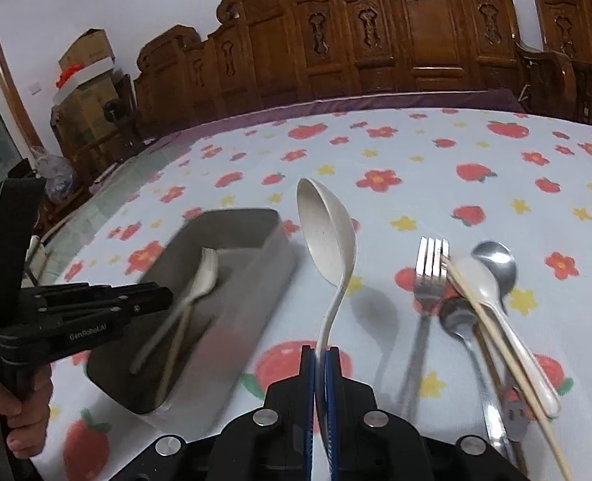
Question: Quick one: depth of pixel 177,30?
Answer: Approximately 1.374 metres

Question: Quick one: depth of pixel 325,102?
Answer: Approximately 1.169 metres

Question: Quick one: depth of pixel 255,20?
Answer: Approximately 1.200 metres

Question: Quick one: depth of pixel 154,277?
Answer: Approximately 0.286 metres

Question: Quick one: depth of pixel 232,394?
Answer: Approximately 0.210 metres

